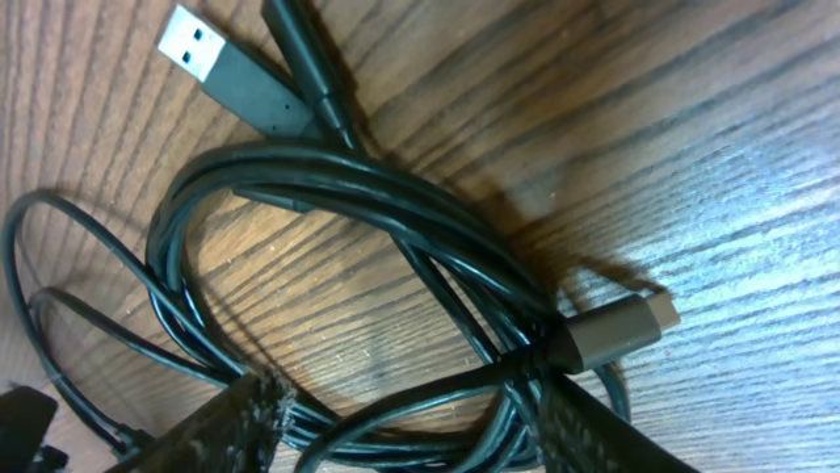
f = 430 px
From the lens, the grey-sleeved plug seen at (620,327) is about nine centimetres away.
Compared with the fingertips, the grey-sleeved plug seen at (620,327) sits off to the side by five centimetres right.
